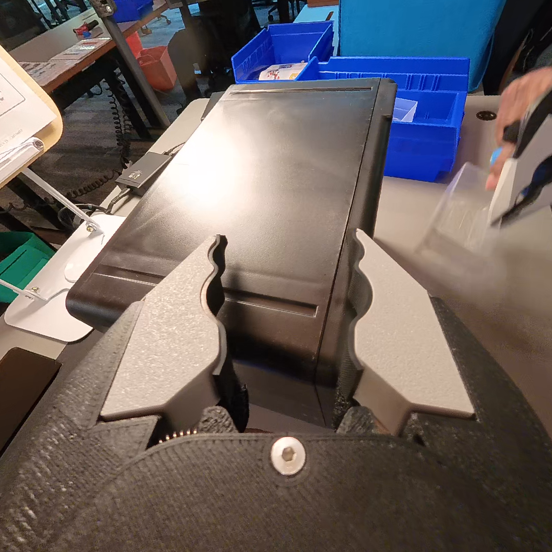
Distance of pixel 41,144 from the lens? 403mm
please estimate depth for pixel 375,167 179mm
depth from camera for pixel 431,539 42mm
What's the length of the vector from pixel 374,48 to pixel 41,144? 827mm
Check if pixel 93,371 is closer to camera than pixel 456,306. Answer yes or no. yes
Tell me the distance from the camera to pixel 374,48. 751mm
